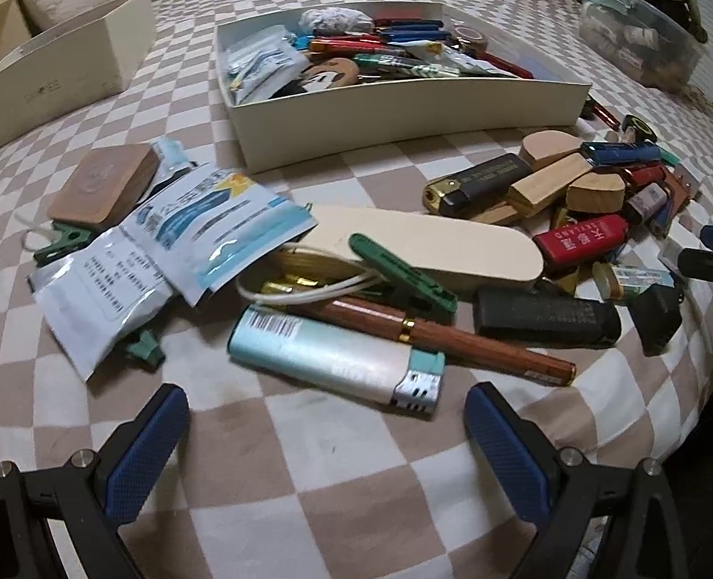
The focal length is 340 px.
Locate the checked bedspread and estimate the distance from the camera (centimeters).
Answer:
[328, 485], 9.8 centimeters

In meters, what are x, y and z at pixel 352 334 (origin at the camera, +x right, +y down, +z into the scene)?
(-0.001, 0.017, 0.124)

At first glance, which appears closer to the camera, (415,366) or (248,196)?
(415,366)

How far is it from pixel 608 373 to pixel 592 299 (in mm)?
44

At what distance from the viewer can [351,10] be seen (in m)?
0.304

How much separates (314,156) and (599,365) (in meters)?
0.199

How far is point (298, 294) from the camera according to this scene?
0.126 m

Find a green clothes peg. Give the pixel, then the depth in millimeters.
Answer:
(402,272), 129 millimeters

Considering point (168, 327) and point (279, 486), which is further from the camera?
point (168, 327)

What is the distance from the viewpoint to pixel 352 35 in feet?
0.981

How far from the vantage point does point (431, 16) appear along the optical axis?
346mm

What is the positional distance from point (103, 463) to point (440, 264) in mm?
138

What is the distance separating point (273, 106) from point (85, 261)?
0.128 m

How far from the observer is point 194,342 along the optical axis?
0.417ft

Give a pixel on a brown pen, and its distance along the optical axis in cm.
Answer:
[437, 335], 12.5 cm

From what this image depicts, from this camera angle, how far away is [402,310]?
0.134 m

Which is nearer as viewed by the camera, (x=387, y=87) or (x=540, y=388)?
(x=540, y=388)

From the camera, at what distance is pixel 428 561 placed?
84 millimetres

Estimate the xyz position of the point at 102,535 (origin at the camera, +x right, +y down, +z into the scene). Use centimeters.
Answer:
(-4.7, 4.8, 3.7)

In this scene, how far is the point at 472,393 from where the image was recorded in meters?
0.108
